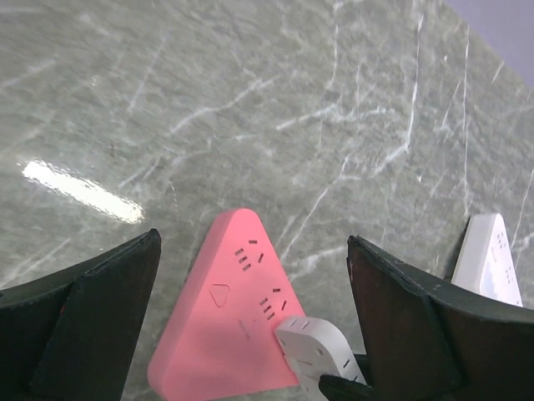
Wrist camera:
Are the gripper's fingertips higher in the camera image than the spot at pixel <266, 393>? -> Yes
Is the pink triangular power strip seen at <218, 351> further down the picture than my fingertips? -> Yes
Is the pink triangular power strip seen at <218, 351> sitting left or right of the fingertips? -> Left
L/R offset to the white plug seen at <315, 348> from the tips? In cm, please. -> Right 3.8 cm
